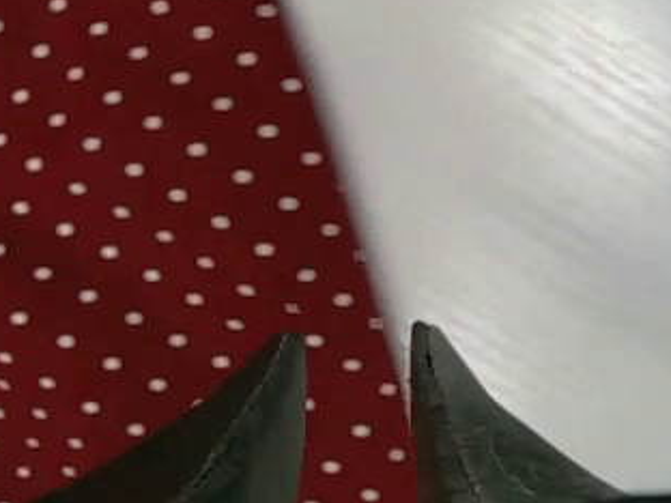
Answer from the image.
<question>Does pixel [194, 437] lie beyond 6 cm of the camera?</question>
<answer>yes</answer>
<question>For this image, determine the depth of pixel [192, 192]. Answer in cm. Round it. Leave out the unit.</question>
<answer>21</answer>
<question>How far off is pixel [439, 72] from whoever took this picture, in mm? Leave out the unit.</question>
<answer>203</answer>
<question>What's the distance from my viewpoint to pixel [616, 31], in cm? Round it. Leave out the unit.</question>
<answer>19</answer>
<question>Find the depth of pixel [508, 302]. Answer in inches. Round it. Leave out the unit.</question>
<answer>9</answer>
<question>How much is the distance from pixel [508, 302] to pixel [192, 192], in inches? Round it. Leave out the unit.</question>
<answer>3</answer>
